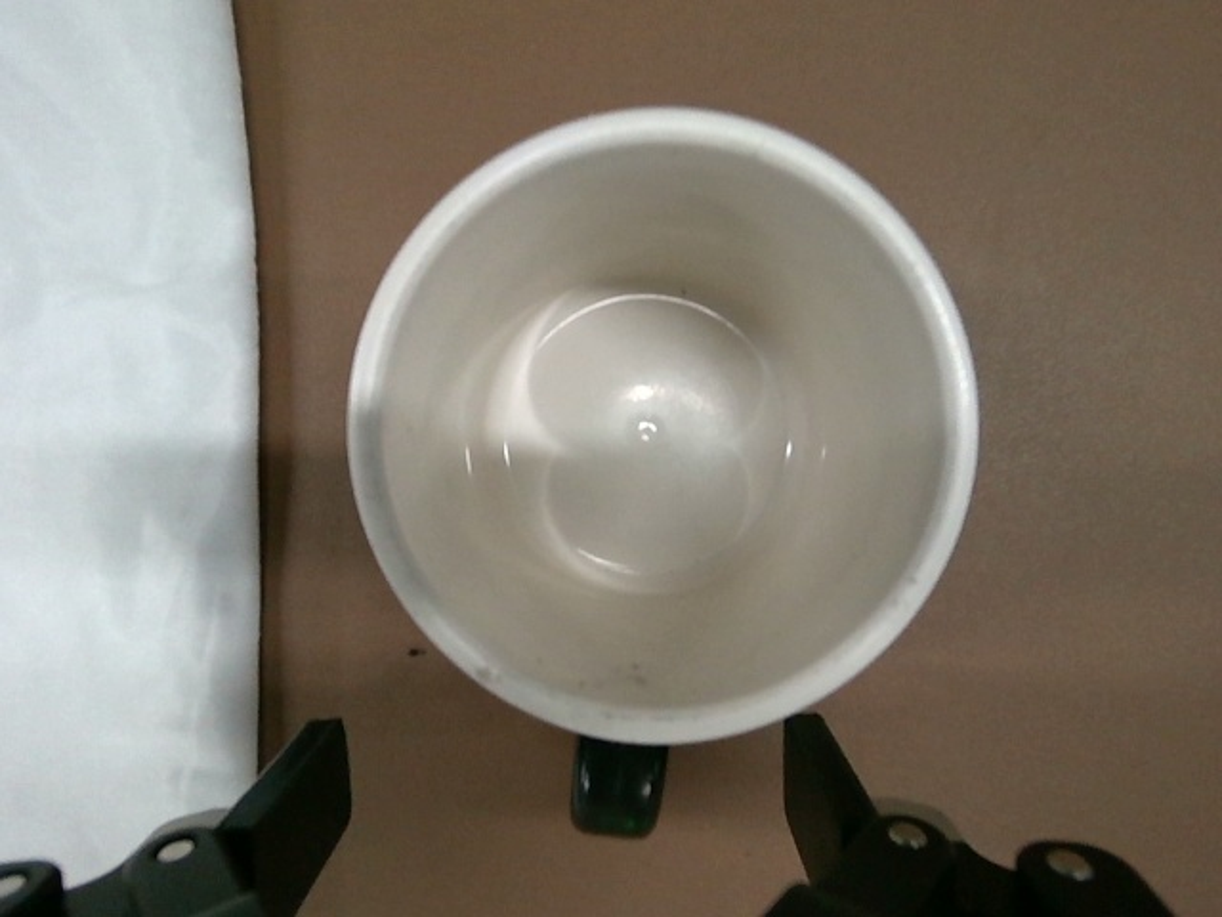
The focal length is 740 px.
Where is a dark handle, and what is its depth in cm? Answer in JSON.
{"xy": [617, 778], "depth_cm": 13.4}
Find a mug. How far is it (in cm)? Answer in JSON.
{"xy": [663, 390], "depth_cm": 18.7}
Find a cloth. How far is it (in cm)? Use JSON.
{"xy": [128, 323], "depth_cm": 19.3}
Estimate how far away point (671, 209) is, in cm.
13.6
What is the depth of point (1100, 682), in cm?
18.4
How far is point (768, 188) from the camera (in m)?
0.12
